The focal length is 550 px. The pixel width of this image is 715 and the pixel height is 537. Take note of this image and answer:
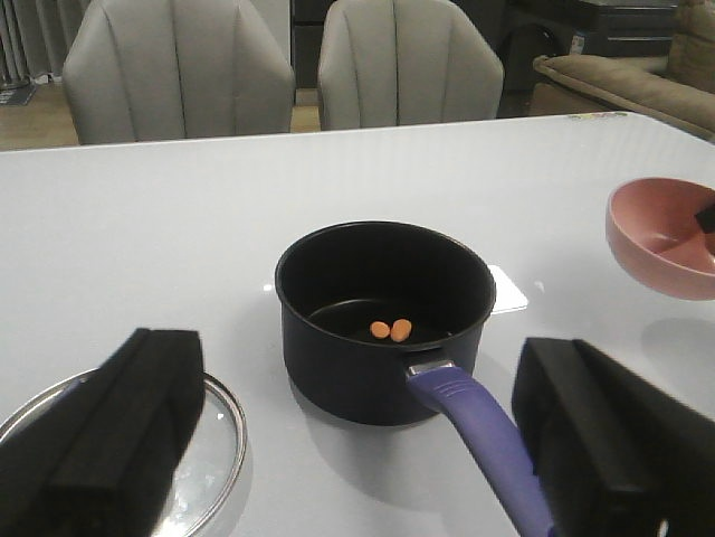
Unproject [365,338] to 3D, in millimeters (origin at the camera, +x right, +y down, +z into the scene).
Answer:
(7, 84, 483)

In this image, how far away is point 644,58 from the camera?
1927mm

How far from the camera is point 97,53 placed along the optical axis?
1.129m

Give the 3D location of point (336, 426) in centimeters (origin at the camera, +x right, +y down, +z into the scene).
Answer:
(-1.6, 13.5, 40.4)

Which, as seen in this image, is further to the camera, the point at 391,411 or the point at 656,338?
the point at 656,338

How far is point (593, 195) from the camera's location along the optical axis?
0.769m

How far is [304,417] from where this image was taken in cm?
41.0

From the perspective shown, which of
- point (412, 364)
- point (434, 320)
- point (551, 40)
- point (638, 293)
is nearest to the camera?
point (412, 364)

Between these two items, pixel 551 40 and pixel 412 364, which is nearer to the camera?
pixel 412 364

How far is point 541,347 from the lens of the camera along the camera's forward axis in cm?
9.8

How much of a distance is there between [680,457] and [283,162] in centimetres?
77.2

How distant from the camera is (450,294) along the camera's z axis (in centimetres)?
47.4

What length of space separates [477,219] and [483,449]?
17.42 inches

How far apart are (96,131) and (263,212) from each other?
26.33 inches

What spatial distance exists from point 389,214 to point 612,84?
124.3 centimetres

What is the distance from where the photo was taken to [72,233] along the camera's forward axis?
2.020ft

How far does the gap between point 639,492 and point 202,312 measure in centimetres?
47.4

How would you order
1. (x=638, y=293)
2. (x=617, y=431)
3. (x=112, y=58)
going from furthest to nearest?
(x=112, y=58)
(x=638, y=293)
(x=617, y=431)

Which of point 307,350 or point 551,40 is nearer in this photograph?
point 307,350

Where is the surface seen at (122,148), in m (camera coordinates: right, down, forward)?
(-0.353, -0.142, 0.824)

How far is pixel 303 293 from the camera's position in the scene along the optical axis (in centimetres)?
48.1

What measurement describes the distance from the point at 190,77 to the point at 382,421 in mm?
1082

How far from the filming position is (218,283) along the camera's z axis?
54.7cm
